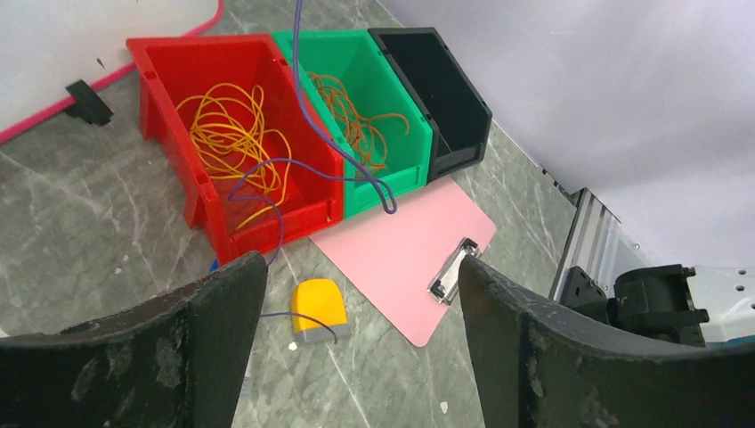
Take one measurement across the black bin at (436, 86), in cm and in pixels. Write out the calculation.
True span ~ 18.5 cm
Edge pixels: (411, 27), (468, 166)
Span in the image = sqrt((468 - 411)**2 + (166 - 27)**2) = 150 px
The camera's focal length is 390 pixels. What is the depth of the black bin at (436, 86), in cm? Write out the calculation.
Depth = focal length * true span / span in the image = 390 * 18.5 / 150 = 48.1 cm
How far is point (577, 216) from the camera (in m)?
0.631
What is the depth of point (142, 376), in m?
0.071
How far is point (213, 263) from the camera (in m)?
0.302
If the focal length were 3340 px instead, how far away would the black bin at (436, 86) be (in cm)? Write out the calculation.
Depth = focal length * true span / span in the image = 3340 * 18.5 / 150 = 411.9 cm
